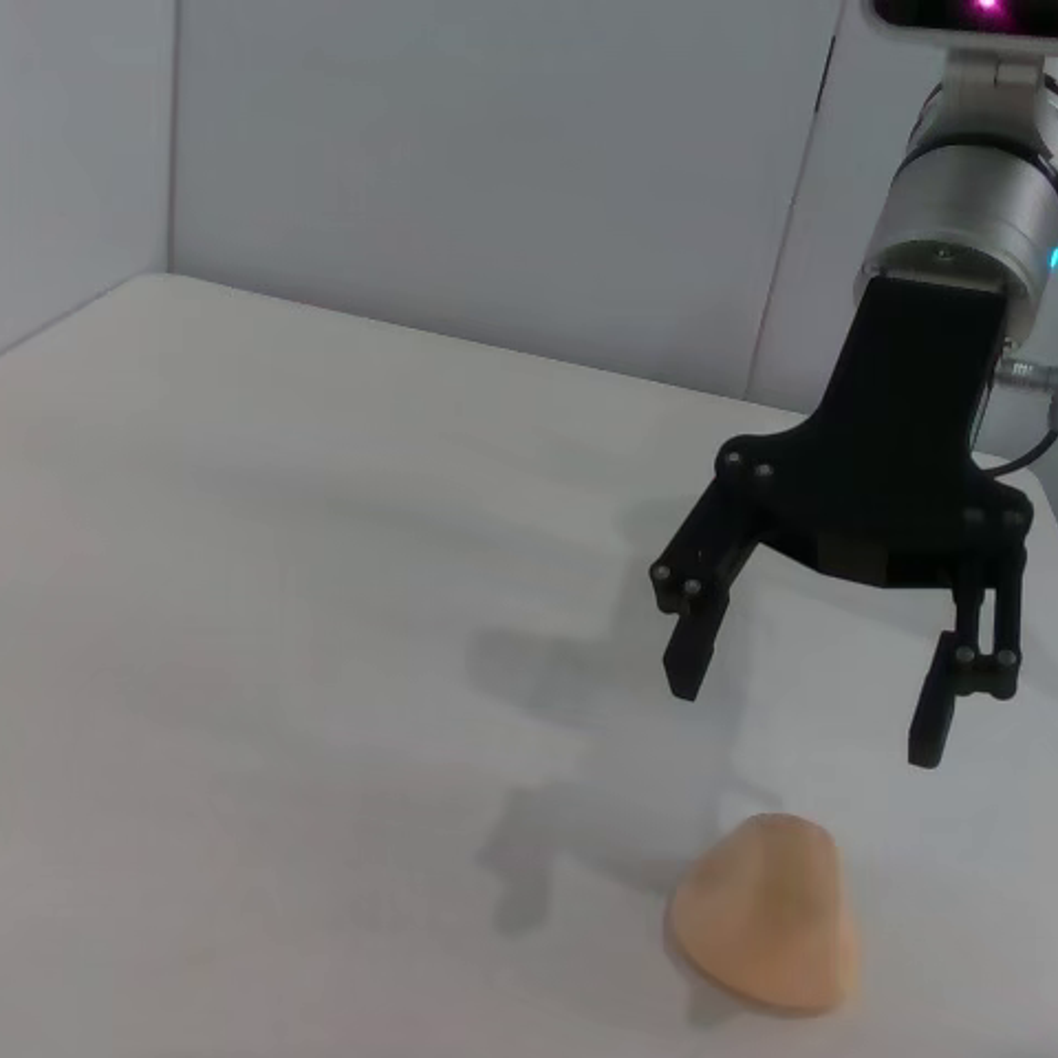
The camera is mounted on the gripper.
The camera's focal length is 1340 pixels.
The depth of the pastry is 41.7 centimeters.
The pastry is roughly 5.8 centimeters across.
